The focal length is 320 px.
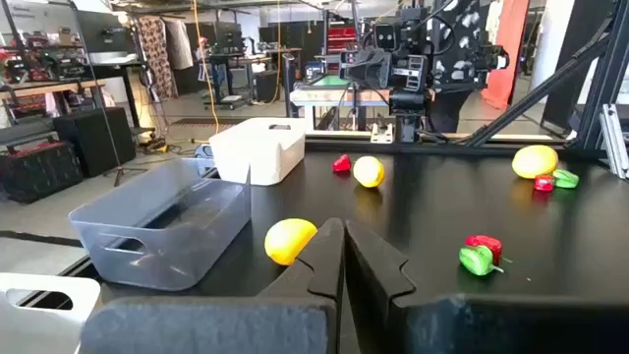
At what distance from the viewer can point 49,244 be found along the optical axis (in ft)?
6.45

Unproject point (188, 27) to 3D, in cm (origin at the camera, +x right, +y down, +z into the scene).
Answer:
(-186.5, -221.8, 458.9)

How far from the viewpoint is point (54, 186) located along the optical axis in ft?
8.91

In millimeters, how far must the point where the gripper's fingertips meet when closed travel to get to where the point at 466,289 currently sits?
263

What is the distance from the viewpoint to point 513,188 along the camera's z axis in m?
0.52

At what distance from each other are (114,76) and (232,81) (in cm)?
171.3

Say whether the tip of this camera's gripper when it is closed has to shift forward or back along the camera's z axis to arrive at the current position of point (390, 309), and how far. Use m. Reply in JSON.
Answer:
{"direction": "back", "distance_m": 0.050}

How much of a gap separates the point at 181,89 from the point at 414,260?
5.36 metres

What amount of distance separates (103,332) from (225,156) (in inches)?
21.55

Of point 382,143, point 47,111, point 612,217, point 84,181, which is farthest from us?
point 47,111

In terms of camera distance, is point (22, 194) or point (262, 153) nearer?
point (262, 153)

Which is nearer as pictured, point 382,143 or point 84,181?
point 382,143

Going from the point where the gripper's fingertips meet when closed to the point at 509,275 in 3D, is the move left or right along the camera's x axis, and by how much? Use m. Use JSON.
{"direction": "right", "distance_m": 0.192}

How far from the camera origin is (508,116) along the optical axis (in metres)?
0.65

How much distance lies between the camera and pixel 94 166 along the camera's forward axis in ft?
9.87

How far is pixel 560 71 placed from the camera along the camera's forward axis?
601mm

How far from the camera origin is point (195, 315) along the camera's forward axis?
34 mm

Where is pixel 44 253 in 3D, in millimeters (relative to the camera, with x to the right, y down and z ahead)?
(-1629, 439, 1887)

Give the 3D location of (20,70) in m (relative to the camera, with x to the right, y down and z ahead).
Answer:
(-2.812, -1.039, 2.993)

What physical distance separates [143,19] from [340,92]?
380.8 cm

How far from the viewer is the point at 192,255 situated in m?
0.33

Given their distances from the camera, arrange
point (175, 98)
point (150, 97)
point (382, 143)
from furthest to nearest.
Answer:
point (175, 98) → point (150, 97) → point (382, 143)

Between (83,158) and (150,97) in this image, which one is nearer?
(83,158)

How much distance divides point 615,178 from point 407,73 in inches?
15.85

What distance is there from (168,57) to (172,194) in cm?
501.8

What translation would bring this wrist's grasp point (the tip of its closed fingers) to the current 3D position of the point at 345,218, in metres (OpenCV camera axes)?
(0.031, 0.036, 0.345)

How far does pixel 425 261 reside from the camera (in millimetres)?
358
